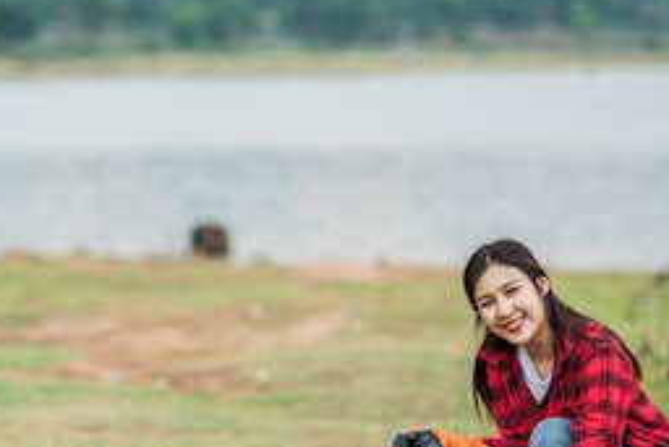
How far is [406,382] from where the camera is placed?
1359cm

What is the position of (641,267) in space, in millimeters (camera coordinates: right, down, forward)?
(5197, 771, 28143)

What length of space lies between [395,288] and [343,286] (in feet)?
2.67

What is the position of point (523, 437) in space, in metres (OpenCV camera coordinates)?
(0.78, 0.89, 6.76)

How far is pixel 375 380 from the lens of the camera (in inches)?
542

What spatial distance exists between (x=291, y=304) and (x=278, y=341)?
272cm

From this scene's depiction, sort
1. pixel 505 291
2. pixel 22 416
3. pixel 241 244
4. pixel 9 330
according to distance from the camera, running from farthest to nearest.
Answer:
pixel 241 244
pixel 9 330
pixel 22 416
pixel 505 291

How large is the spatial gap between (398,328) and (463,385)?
13.3 feet

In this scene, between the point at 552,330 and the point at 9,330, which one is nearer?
the point at 552,330

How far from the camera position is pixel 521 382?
6756mm

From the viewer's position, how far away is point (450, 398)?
13000mm

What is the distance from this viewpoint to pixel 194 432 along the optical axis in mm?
11834

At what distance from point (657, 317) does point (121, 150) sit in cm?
4124

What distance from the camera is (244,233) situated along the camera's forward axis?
34382 millimetres

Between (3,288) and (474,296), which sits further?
(3,288)

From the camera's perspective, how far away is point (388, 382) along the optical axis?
1363cm

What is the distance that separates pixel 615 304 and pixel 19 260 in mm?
10591

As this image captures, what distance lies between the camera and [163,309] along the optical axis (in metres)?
19.1

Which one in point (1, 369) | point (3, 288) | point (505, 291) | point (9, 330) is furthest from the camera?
point (3, 288)

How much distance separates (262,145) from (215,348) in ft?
140

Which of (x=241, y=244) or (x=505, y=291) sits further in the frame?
(x=241, y=244)

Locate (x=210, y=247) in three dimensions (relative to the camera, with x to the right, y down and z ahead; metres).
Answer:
(-2.07, 0.39, 26.95)

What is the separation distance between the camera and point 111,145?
194 ft
